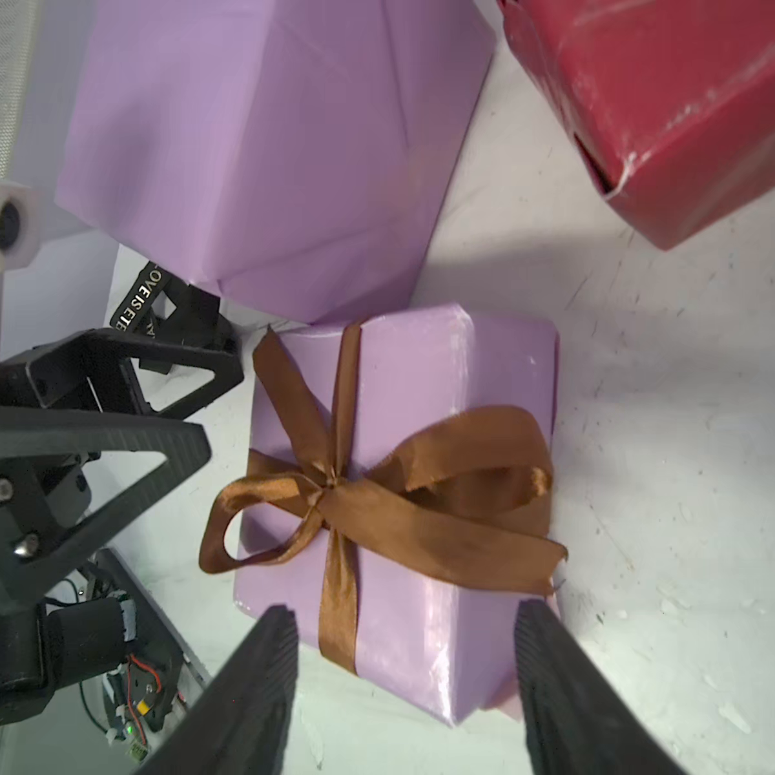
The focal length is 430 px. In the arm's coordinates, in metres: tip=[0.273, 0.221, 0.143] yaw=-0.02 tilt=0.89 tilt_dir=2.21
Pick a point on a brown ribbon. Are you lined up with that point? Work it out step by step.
Brown ribbon: pixel (449, 507)
Going straight down, the gripper lands at: (526, 569)
Error right in the image ≈ -0.017 m
Error up in the image ≈ 0.020 m
Image right, in the arm's axes = (cos(yaw), sin(yaw)) = (cos(-0.02), sin(-0.02)) = (1.000, -0.020)
Image up, in the arm's axes = (-sin(yaw), cos(yaw)) = (0.020, 1.000)
Move = error right × image right + error up × image up = -0.017 × (1.000, -0.020) + 0.020 × (0.020, 1.000) = (-0.017, 0.020) m
Goal = tip + move = (0.273, 0.221) + (-0.017, 0.020) = (0.256, 0.241) m
Distance to move = √((-0.017)² + 0.020²) = 0.026 m
Lined up (within 0.02 m)? 0.026 ≥ 0.02, so no
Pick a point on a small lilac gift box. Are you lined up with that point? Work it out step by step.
Small lilac gift box: pixel (268, 127)
Going straight down, the gripper lands at: (526, 569)
Error right in the image ≈ -0.065 m
Error up in the image ≈ 0.149 m
Image right, in the arm's axes = (cos(yaw), sin(yaw)) = (cos(-0.02), sin(-0.02)) = (1.000, -0.020)
Image up, in the arm's axes = (-sin(yaw), cos(yaw)) = (0.020, 1.000)
Move = error right × image right + error up × image up = -0.065 × (1.000, -0.020) + 0.149 × (0.020, 1.000) = (-0.062, 0.150) m
Goal = tip + move = (0.273, 0.221) + (-0.062, 0.150) = (0.211, 0.371) m
Distance to move = √((-0.062)² + 0.150²) = 0.162 m
Lined up (within 0.02 m)? 0.162 ≥ 0.02, so no
